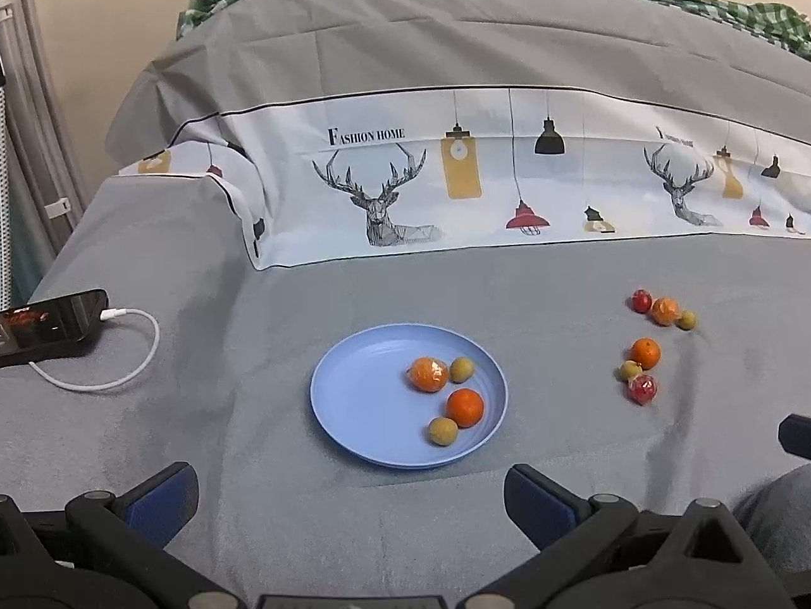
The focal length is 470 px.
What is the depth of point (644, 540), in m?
0.08
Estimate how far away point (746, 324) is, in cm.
51.8
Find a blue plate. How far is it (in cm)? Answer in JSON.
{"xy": [356, 403], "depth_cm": 48.5}
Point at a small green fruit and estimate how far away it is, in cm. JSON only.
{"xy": [462, 370], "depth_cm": 49.2}
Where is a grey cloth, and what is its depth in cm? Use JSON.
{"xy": [274, 501], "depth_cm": 40.3}
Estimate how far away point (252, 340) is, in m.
0.57
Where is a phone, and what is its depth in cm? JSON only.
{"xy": [30, 330], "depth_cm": 33.3}
